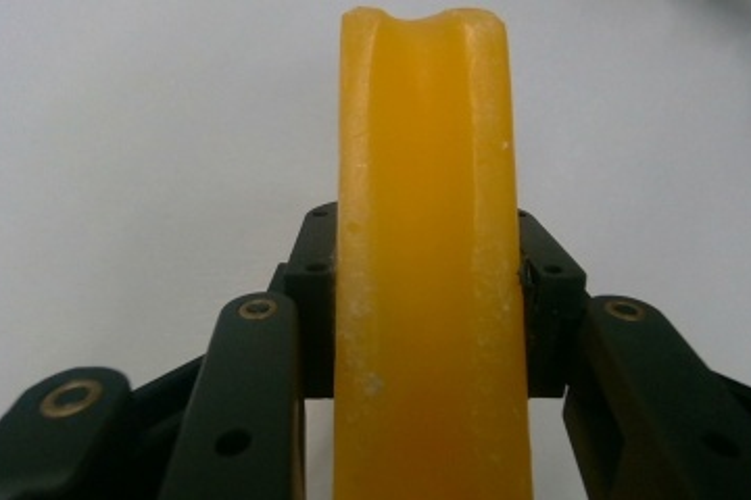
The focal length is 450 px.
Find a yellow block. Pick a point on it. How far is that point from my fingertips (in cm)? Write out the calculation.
Where the fingertips would meet: pixel (406, 230), depth ~ 10.8 cm
Yellow block: pixel (430, 390), depth ~ 7.2 cm
Forward = object depth - fingertip depth = 7.2 - 10.8 = -3.6 cm
Right of the fingertips ~ 0.2 cm
Down from the fingertips ~ 2.7 cm
Total distance = sqrt(forward**2 + right**2 + down**2) = sqrt((-3.6)**2 + 0.2**2 + 2.7**2) = 4.5 cm
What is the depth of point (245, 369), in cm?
6.2
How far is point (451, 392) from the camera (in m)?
0.072
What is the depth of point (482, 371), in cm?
7.3
